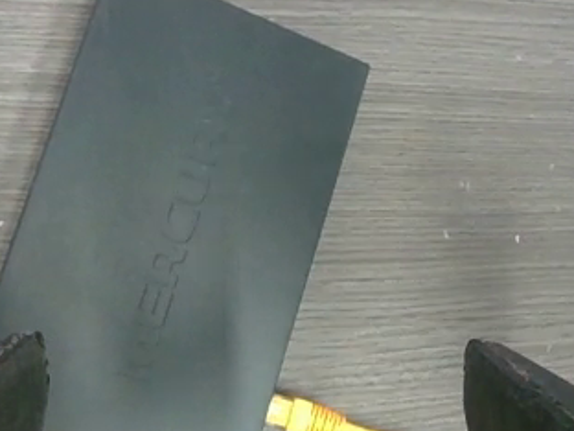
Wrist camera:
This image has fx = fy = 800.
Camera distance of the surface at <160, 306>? 264 millimetres.
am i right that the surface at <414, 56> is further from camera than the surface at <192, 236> Yes.
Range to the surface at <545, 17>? 354 millimetres.
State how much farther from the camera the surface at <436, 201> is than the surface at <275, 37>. 44 millimetres.
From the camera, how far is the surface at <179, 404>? 263 millimetres.
